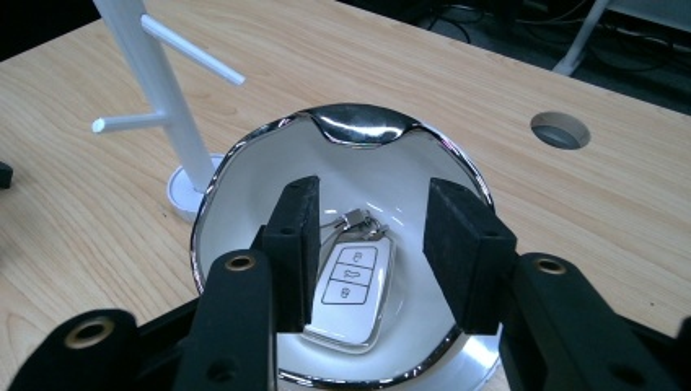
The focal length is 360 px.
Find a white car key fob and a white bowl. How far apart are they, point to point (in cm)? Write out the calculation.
White car key fob: at (359, 264), depth: about 19.4 cm
White bowl: at (356, 158), depth: about 19.3 cm
Gap across the image: about 5.8 cm
Depth gap = 19.4 - 19.3 = 0.1 cm
Straight-line distance = sqrt(gap across the image^2 + depth gap^2) = sqrt(5.8^2 + 0.1^2) = 5.8 cm
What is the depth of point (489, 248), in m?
0.075
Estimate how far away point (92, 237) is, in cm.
25.7
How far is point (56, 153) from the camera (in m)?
0.311
